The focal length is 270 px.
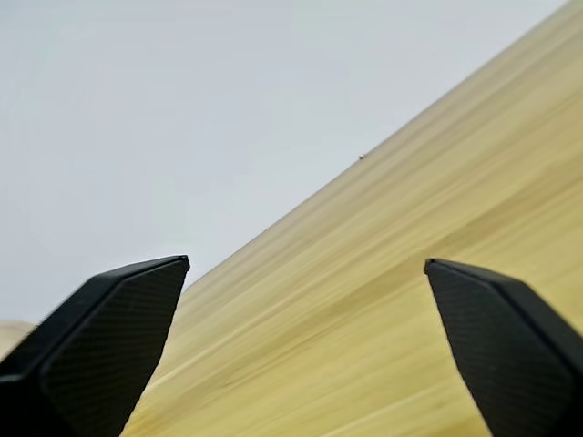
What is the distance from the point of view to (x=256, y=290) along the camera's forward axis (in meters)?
0.475

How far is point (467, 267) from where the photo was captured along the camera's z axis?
8.0cm

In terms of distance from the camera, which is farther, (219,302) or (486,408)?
(219,302)

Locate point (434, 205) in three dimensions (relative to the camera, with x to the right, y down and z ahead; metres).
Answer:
(0.168, -0.038, 0.332)

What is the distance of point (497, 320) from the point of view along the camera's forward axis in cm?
6.1

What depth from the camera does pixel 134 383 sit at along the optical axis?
0.228 feet

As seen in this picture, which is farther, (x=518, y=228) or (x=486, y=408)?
(x=518, y=228)

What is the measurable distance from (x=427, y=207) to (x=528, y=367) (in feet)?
1.036

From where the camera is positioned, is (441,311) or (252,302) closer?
(441,311)

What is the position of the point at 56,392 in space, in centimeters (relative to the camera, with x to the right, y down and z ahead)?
(-4.2, 2.7, 4.8)

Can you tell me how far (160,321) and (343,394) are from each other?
17.1cm

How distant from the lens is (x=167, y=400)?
36.6 cm

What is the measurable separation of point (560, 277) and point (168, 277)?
221 millimetres

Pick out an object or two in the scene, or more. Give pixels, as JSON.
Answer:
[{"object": "pale wall", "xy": [183, 110]}]

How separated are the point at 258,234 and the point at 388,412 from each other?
0.676 meters

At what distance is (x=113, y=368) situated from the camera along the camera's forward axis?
0.202 feet

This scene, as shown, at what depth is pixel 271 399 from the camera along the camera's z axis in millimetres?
248

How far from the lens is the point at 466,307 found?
7.4 cm
